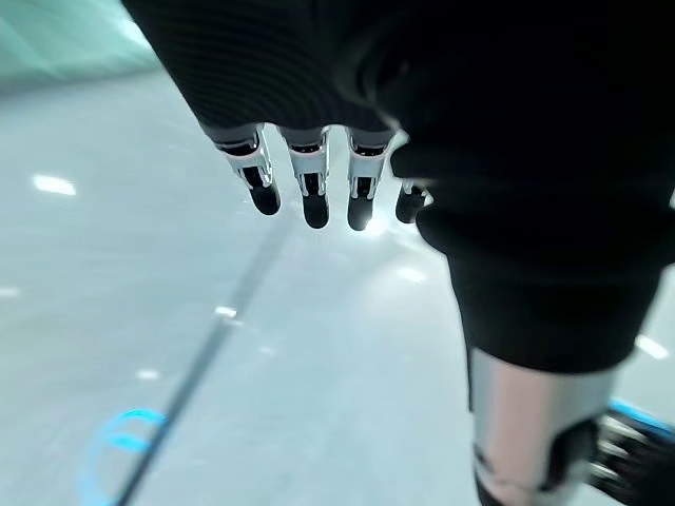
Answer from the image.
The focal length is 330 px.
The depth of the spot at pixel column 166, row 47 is 68 millimetres.
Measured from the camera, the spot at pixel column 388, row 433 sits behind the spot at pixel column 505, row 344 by 351 millimetres.
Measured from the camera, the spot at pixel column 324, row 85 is 71 millimetres away.
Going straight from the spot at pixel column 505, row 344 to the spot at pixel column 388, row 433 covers 399 millimetres.
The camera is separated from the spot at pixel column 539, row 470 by 71 millimetres.
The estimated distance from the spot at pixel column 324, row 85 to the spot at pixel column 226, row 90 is 23 millimetres.
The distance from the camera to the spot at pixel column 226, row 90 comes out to 76 millimetres.
